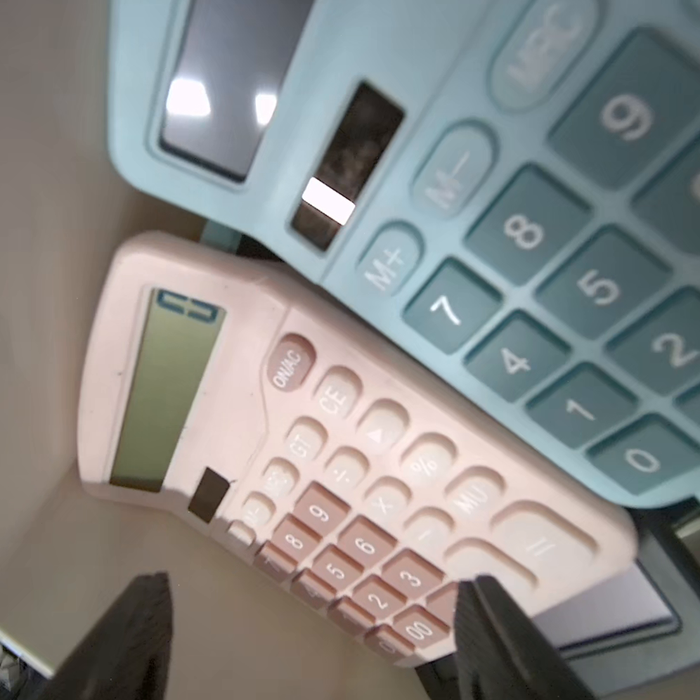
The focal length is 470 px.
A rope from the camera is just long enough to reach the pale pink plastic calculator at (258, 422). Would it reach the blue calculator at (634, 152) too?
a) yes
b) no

a) yes

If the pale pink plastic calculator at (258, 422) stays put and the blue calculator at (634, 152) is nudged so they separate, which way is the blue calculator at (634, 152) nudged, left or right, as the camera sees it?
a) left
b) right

b) right

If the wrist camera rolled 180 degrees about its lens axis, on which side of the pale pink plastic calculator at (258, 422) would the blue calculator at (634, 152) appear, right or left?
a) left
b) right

a) left

